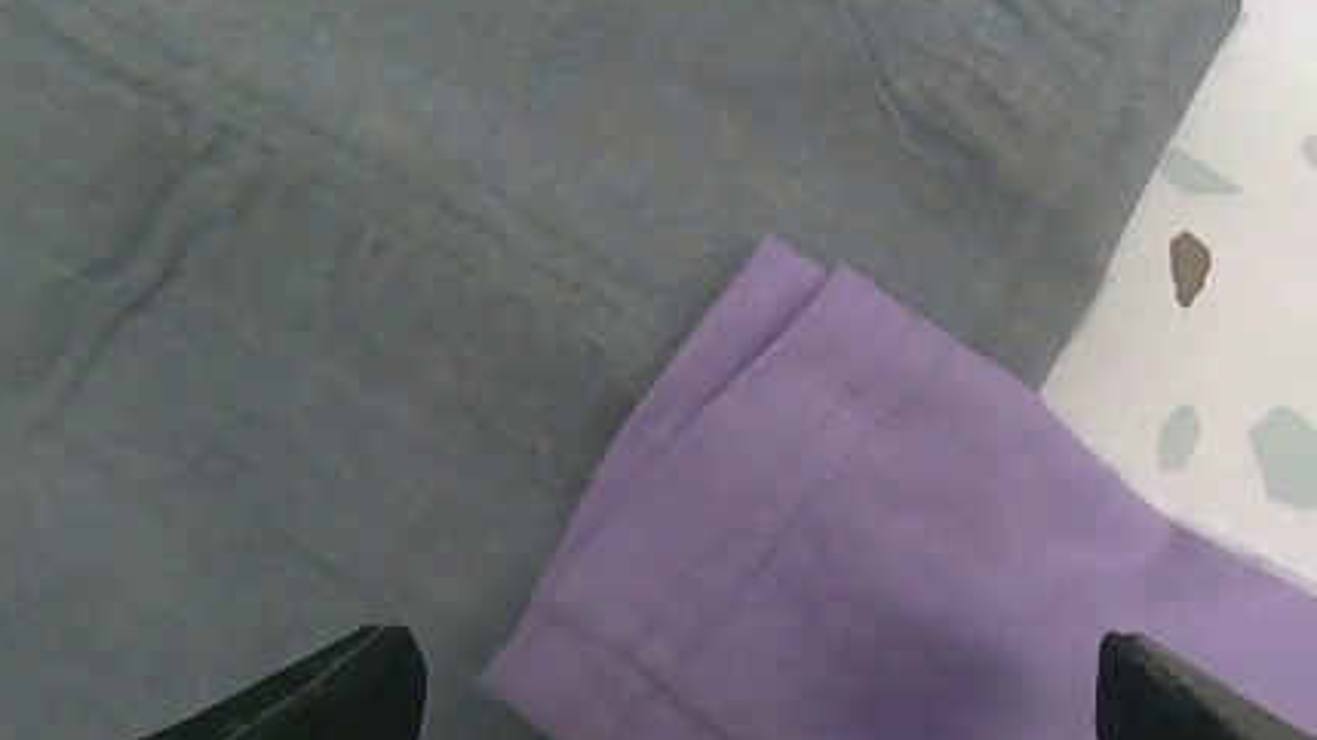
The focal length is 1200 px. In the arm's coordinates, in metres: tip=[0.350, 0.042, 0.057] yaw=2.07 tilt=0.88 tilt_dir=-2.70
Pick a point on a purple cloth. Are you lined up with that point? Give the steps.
Purple cloth: pixel (845, 569)
Going straight down, the gripper lands at: (752, 645)
Error right in the picture ≈ 0.013 m
Error up in the picture ≈ 0.010 m
Picture right, in the arm's axes = (cos(yaw), sin(yaw)) = (cos(2.07), sin(2.07)) = (-0.479, 0.878)
Picture up, in the arm's axes = (-sin(yaw), cos(yaw)) = (-0.878, -0.479)
Move = error right × picture right + error up × picture up = 0.013 × (-0.479, 0.878) + 0.010 × (-0.878, -0.479) = (-0.015, 0.007) m
Goal = tip + move = (0.350, 0.042) + (-0.015, 0.007) = (0.335, 0.049) m
Distance to move = √((-0.015)² + 0.007²) = 0.017 m
Lined up (within 0.02 m)? 0.017 < 0.02, so yes
